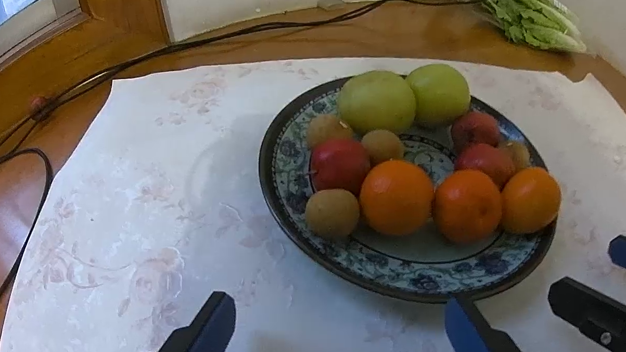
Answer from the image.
How far do you reckon the brown kiwi-like fruit seen at (x=332, y=211) is from the blue-patterned plate seen at (x=419, y=268)?
Answer:
Best guess: 4.8 cm.
Let's figure out how wide the brown kiwi-like fruit seen at (x=332, y=211) is.
Answer:
That'd be about 2.3 cm.
How far does the brown kiwi-like fruit seen at (x=332, y=211) lie from the point of view of this shot?
Answer:
Roughly 13.5 cm from the viewpoint.
